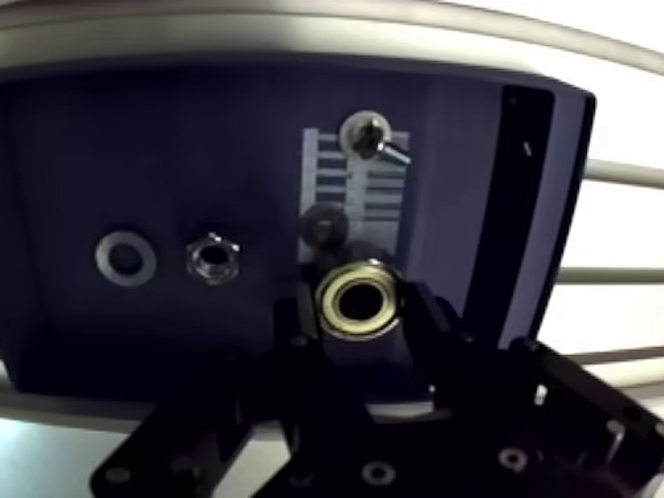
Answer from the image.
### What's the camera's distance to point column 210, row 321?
19.4 centimeters

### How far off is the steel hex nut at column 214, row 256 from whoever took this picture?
17.4 centimeters

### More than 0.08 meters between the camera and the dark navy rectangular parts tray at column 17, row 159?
Yes

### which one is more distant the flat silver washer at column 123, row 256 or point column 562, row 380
The flat silver washer at column 123, row 256

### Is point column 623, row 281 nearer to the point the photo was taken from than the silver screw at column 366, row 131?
No

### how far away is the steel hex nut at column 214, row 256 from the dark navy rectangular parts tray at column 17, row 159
8.1 centimeters

